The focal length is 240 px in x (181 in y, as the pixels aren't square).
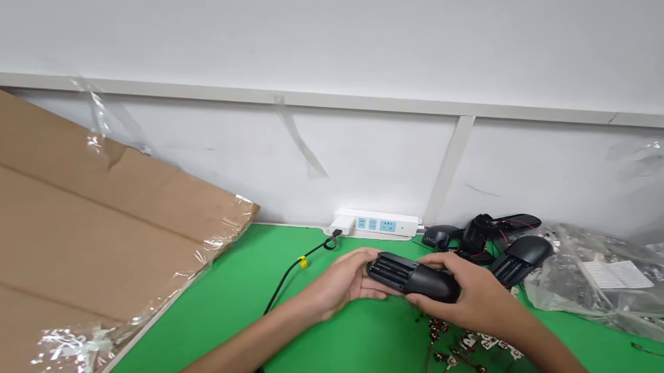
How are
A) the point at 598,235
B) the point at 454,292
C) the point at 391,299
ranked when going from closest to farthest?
the point at 454,292 < the point at 391,299 < the point at 598,235

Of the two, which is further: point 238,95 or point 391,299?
point 238,95

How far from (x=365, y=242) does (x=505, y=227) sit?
0.961ft

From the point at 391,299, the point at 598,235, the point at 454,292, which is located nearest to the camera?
the point at 454,292

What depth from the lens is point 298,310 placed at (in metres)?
0.246

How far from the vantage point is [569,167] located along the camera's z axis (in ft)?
1.296

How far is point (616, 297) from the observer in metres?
0.259

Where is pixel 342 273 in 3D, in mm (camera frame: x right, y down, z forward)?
(12, 140, 275)

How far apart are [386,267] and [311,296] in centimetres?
11.9

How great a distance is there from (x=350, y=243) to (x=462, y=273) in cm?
26.3

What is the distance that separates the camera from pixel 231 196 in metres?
0.459

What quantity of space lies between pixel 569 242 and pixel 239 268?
24.35 inches

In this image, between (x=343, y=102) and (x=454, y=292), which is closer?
(x=454, y=292)

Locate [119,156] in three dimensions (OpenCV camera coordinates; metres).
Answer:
(-0.329, -0.056, 0.457)

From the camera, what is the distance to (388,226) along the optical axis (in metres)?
0.483

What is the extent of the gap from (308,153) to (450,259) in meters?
0.339

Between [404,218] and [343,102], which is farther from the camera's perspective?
[404,218]

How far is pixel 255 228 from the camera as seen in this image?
50.5 centimetres

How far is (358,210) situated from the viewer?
497mm

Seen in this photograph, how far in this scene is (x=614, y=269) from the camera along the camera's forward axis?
0.300m

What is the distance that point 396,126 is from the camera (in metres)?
0.403

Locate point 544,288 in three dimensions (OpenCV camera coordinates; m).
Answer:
(0.349, 0.222, 0.308)

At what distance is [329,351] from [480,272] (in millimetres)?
230
